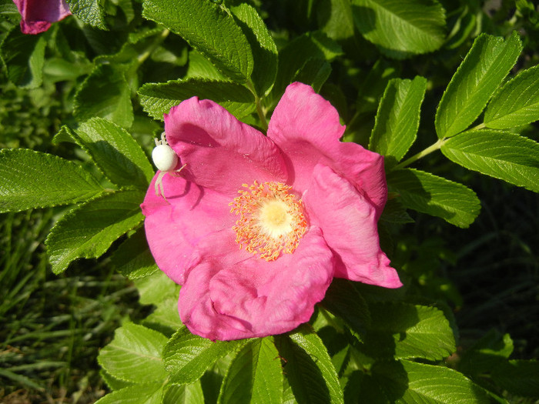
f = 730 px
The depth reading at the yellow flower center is 9.3 inches.
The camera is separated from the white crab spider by 7.9 inches.
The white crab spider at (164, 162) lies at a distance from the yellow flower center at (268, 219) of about 1.9 inches.
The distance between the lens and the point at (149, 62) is 10.5 inches.
